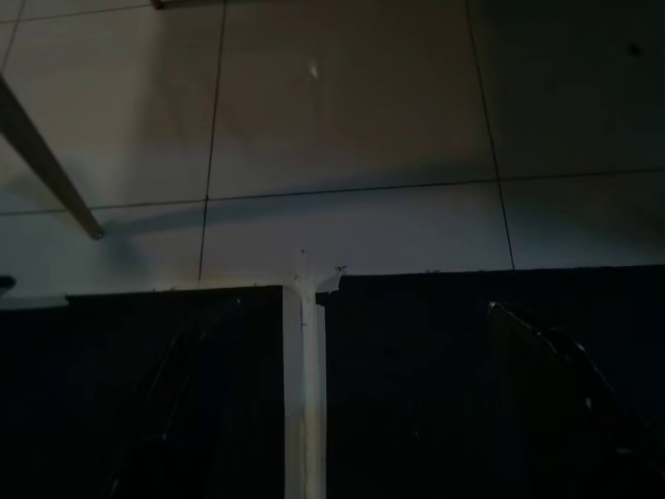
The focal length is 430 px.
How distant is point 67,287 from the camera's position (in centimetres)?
87.5

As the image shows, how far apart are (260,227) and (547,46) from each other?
2.568ft

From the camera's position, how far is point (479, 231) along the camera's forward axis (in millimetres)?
849

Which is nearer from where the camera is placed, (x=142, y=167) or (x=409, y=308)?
(x=409, y=308)

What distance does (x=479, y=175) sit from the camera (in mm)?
890

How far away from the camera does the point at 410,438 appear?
71.7 cm

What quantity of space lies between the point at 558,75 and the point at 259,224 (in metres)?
0.748

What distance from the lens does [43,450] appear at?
0.761 metres

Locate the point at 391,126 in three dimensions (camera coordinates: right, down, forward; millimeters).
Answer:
(122, -272, 944)

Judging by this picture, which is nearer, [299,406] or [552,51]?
[299,406]

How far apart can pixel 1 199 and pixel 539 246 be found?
3.894ft

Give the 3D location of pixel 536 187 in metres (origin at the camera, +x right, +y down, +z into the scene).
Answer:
(0.414, -0.126, 0.873)

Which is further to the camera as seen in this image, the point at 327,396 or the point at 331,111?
the point at 331,111

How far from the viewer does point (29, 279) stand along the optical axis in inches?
35.05

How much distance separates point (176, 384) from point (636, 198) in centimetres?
101.4

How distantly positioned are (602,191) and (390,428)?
0.635 metres

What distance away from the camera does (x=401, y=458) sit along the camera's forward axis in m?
0.706

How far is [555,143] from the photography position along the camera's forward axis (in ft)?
2.955

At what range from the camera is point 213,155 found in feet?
3.151

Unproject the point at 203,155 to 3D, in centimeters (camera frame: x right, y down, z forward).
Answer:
(-30.3, -21.2, 96.3)

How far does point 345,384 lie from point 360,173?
1.421 ft
